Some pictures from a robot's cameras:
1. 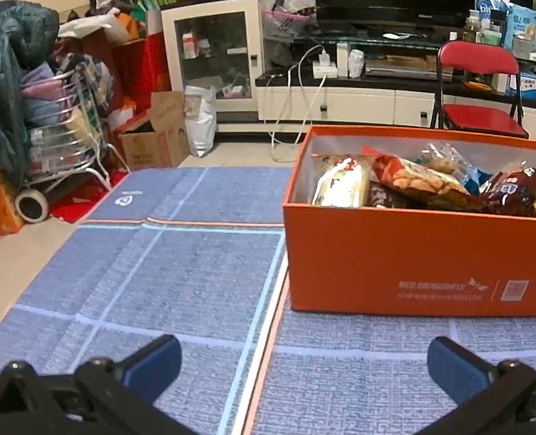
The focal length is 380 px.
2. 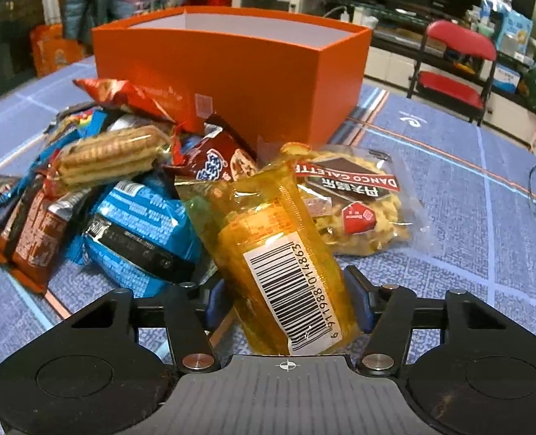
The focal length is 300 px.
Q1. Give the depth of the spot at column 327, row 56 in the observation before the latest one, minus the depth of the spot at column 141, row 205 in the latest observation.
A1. 1.30 m

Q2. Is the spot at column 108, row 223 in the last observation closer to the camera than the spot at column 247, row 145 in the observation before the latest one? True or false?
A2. true

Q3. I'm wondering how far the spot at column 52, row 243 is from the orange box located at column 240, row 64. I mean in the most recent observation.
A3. 0.18 m

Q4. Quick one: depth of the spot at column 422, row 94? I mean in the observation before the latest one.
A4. 1.35 m

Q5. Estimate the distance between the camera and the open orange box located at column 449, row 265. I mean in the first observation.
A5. 0.25 m

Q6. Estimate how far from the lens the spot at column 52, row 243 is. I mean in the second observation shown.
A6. 0.16 m

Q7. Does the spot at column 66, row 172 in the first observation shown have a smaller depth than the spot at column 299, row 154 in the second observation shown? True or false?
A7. false

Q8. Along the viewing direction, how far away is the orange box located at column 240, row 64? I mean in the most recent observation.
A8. 0.21 m

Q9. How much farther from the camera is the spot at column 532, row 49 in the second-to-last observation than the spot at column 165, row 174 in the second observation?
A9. 1.00 m

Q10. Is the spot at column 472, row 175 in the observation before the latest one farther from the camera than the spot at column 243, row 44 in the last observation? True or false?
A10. true

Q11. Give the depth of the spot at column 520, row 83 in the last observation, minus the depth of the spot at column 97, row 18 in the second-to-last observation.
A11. -0.38 m

